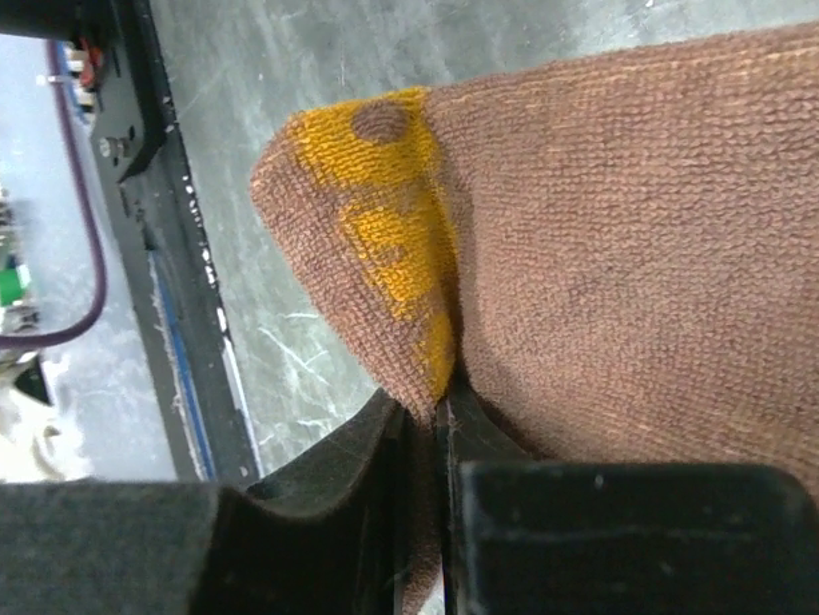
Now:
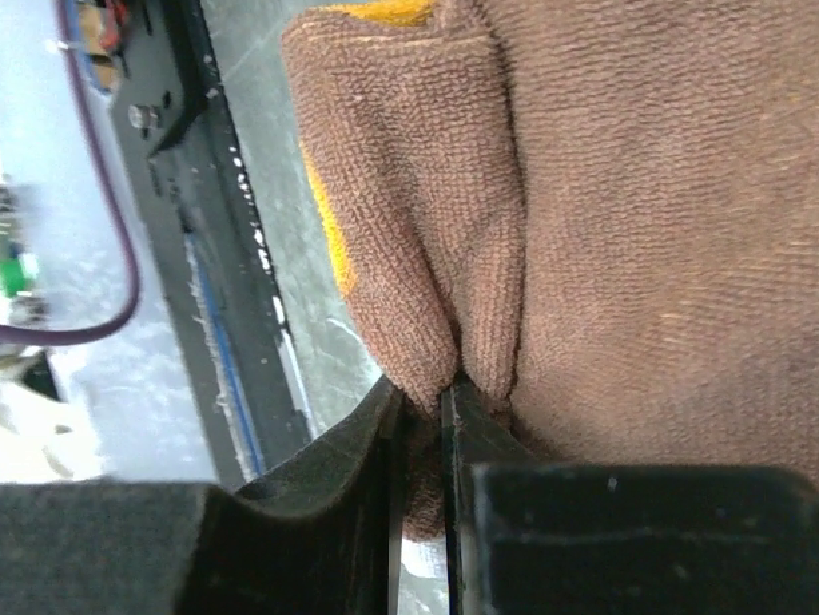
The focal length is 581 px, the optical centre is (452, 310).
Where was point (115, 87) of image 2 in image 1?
[92, 119]
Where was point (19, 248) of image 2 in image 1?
[15, 259]
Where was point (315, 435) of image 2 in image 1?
[252, 431]
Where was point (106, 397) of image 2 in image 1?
[87, 401]
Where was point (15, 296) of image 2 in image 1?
[10, 304]
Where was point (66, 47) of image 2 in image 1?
[55, 80]
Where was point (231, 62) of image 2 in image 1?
[184, 103]
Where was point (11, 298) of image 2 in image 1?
[5, 307]
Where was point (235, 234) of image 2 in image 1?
[187, 252]
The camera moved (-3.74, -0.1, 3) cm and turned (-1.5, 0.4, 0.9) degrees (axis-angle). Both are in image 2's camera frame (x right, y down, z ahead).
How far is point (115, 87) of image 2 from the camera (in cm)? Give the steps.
Same point in image 1: (92, 119)
Lens distortion: small
Corrected for the turn = (92, 119) rotated by (1.5, -0.4, -0.9) degrees = (80, 107)
Parallax in x = 80 - 115 = -35 px
Pixels from centre = 80 - 452 = -372 px
Depth = (focal length * move right - pixels from centre * move ahead) / parallax = (581 * (-3.74) - (-372) * 3) / (-35) = (-2172.94 - (-1116)) / (-35) = -1056.94 / (-35) = 30.2 cm
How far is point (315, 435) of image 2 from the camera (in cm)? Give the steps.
Same point in image 1: (252, 431)
Lens distortion: small
Corrected for the turn = (252, 431) rotated by (1.5, -0.4, -0.9) degrees = (250, 419)
Parallax in x = 250 - 315 = -65 px
Pixels from centre = 250 - 452 = -202 px
Depth = (focal length * move right - pixels from centre * move ahead) / parallax = (581 * (-3.74) - (-202) * 3) / (-65) = (-2172.94 - (-606)) / (-65) = -1566.94 / (-65) = 24.1 cm
